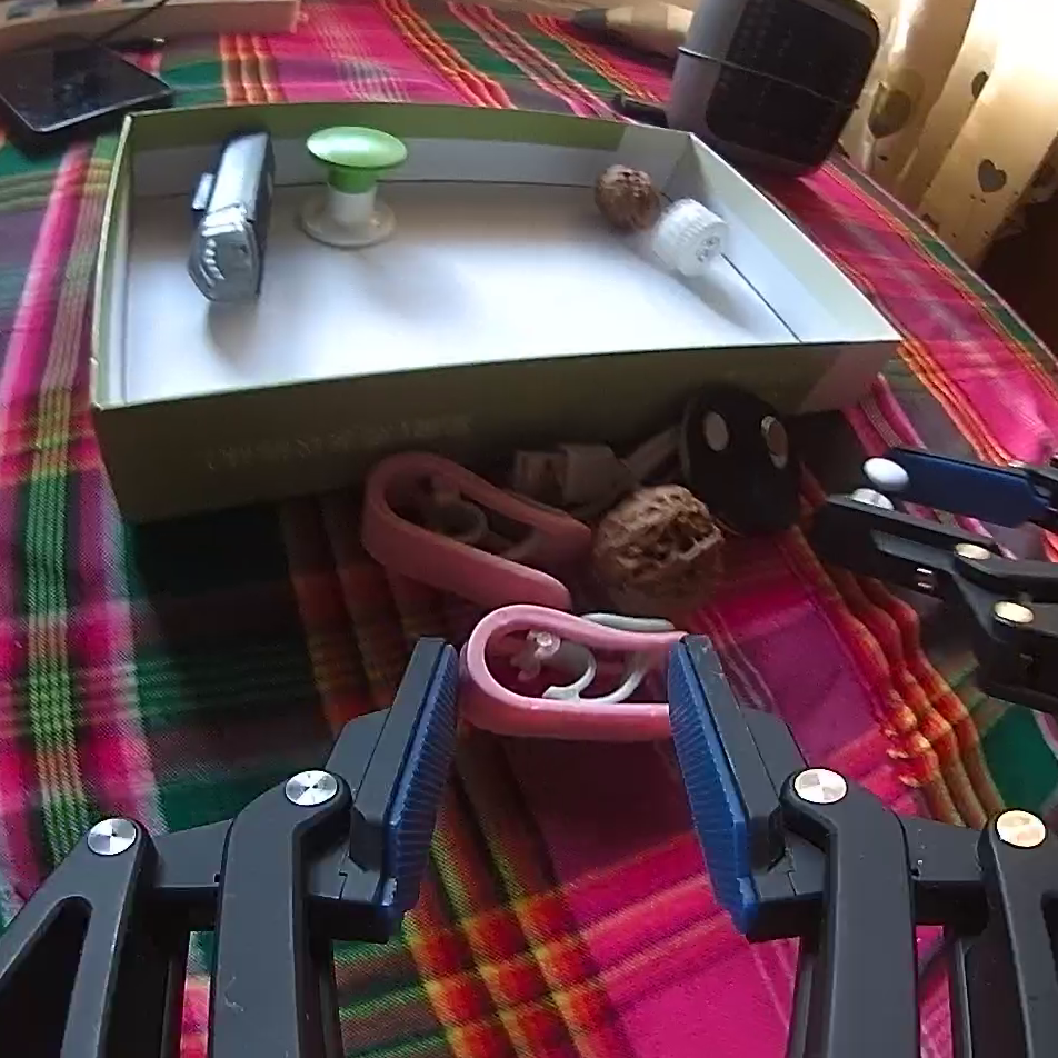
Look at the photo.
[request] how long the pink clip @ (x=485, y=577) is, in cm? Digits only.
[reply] 4.4
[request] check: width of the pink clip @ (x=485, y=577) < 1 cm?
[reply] no
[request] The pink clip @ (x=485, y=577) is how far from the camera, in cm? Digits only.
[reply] 13.5
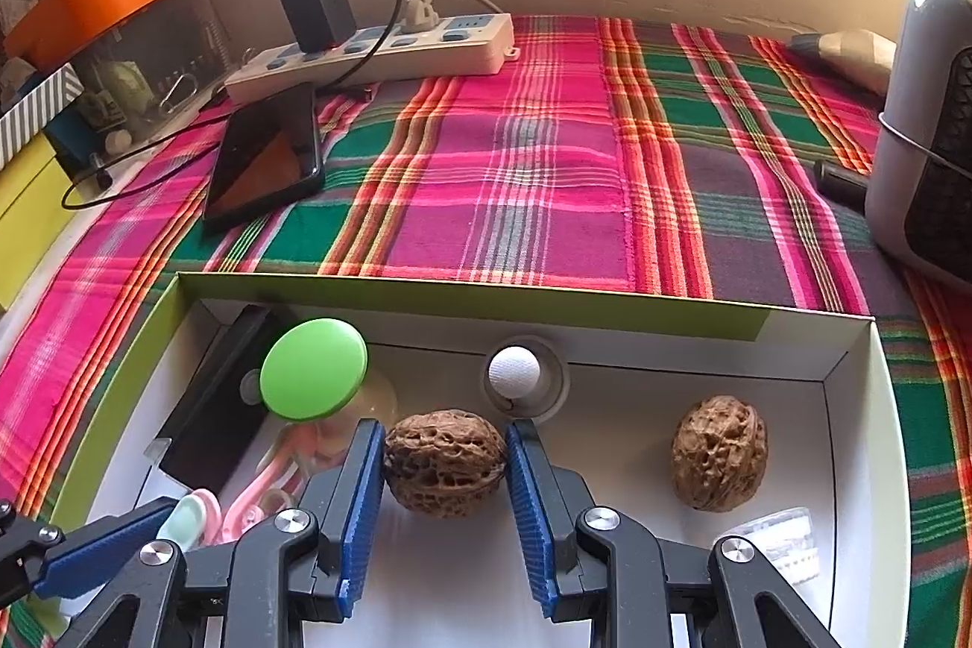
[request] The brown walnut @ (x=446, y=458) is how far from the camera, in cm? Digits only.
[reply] 10.6
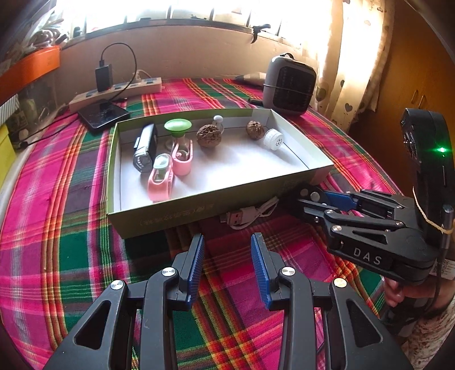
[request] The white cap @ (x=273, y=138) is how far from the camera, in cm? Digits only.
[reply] 22.4
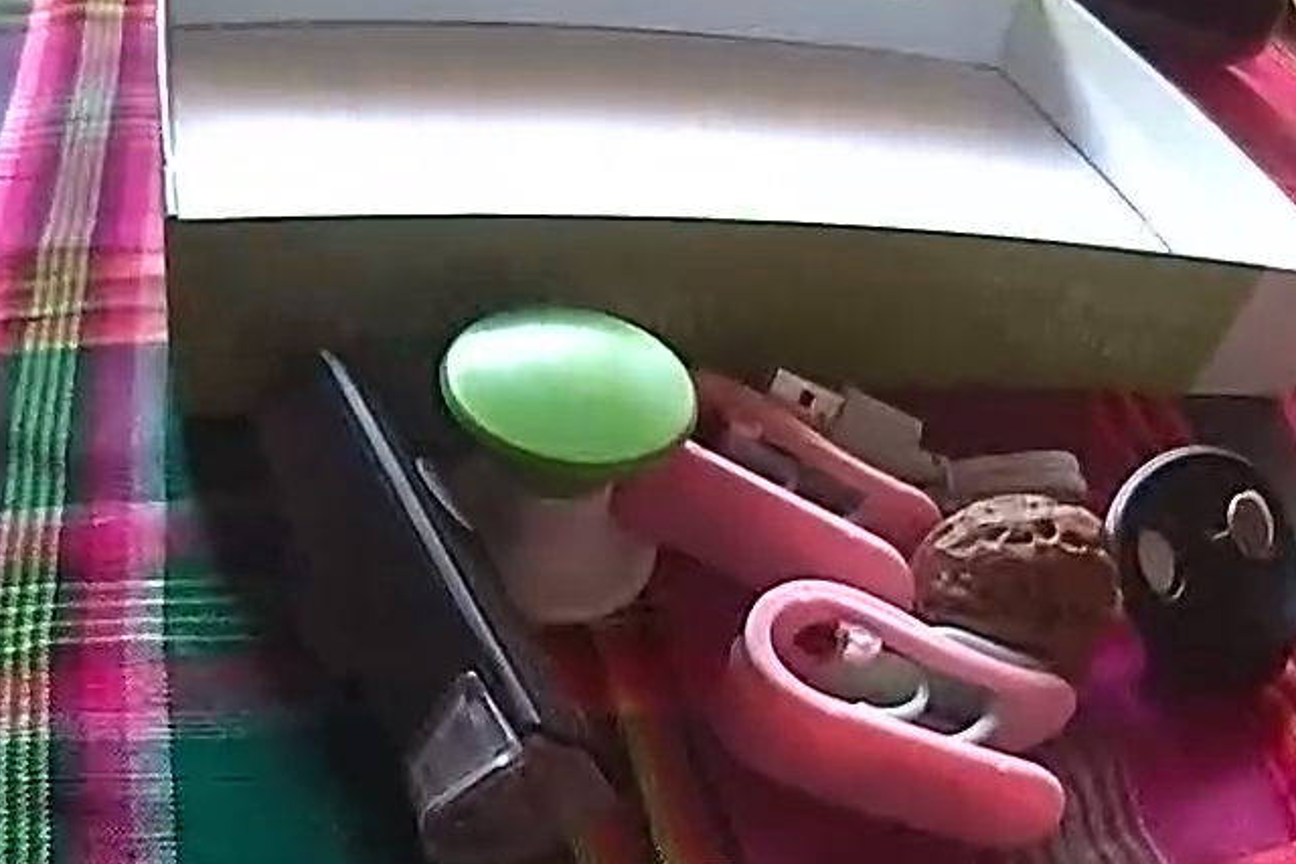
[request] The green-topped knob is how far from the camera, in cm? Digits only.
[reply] 15.7
